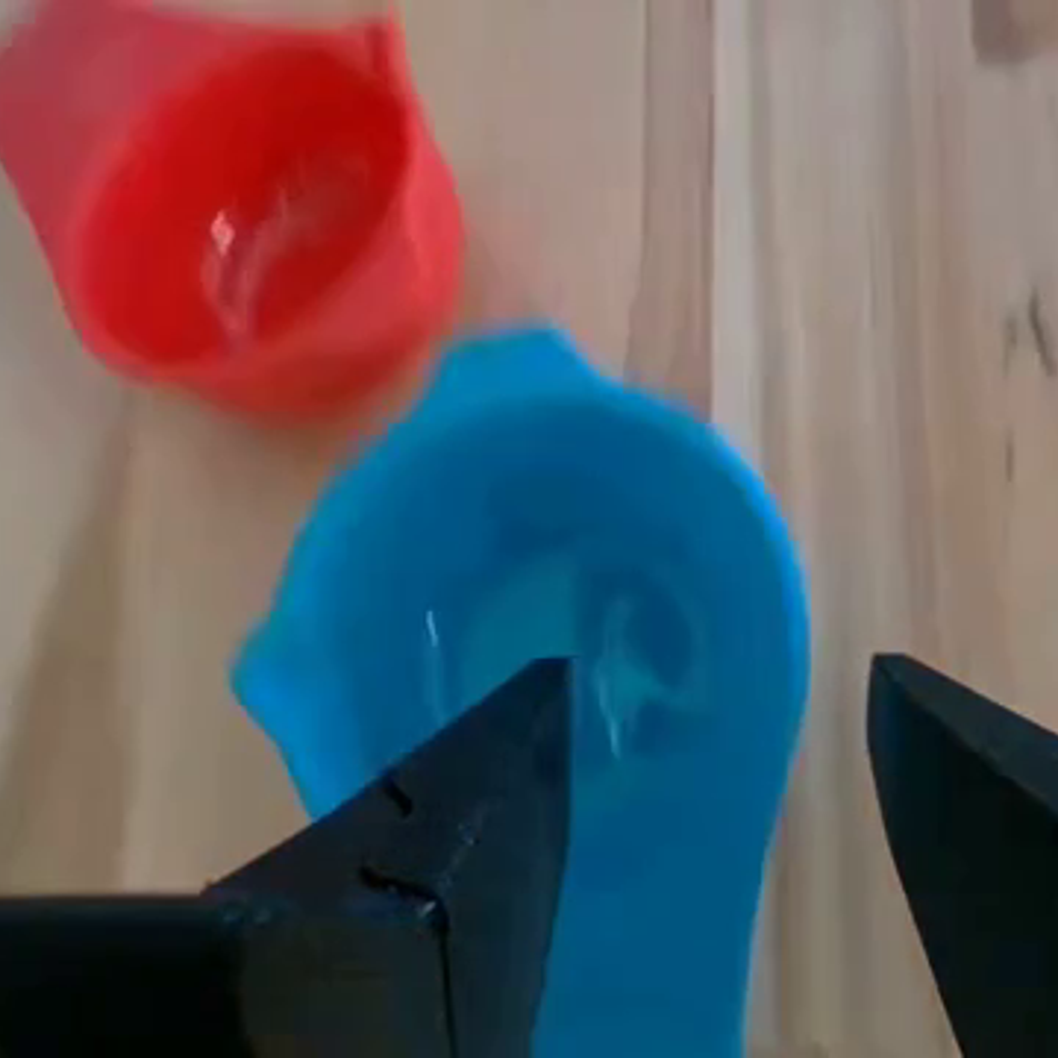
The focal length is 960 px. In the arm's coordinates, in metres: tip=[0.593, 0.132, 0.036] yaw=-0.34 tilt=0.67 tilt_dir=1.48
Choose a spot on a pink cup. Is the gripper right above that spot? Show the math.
Pink cup: at (227, 207)
Spot straight below the gripper: (748, 711)
Gap right in the image ≈ -0.085 m
Gap up in the image ≈ 0.085 m
Image right, in the arm's axes = (cos(yaw), sin(yaw)) = (cos(-0.34), sin(-0.34)) = (0.943, -0.333)
Image up, in the arm's axes = (-sin(yaw), cos(yaw)) = (0.333, 0.943)
Move = gap right * image right + gap up * image up = -0.085 * (0.943, -0.333) + 0.085 * (0.333, 0.943) = (-0.052, 0.108) m
Target = tip + move = (0.593, 0.132) + (-0.052, 0.108) = (0.541, 0.240) m
Distance to move = sqrt((-0.052)^2 + 0.108^2) = 0.120 m
Lined up (within 0.02 m)? 0.120 >= 0.02, so no
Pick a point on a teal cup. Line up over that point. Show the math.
Teal cup: at (568, 630)
Spot straight below the gripper: (748, 711)
Gap right in the image ≈ -0.026 m
Gap up in the image ≈ 0.012 m
Image right, in the arm's axes = (cos(yaw), sin(yaw)) = (cos(-0.34), sin(-0.34)) = (0.943, -0.333)
Image up, in the arm's axes = (-sin(yaw), cos(yaw)) = (0.333, 0.943)
Move = gap right * image right + gap up * image up = -0.026 * (0.943, -0.333) + 0.012 * (0.333, 0.943) = (-0.021, 0.020) m
Target = tip + move = (0.593, 0.132) + (-0.021, 0.020) = (0.572, 0.152) m
Distance to move = sqrt((-0.021)^2 + 0.020^2) = 0.029 m
Lined up before the move (within 0.02 m)? 0.029 >= 0.02, so no
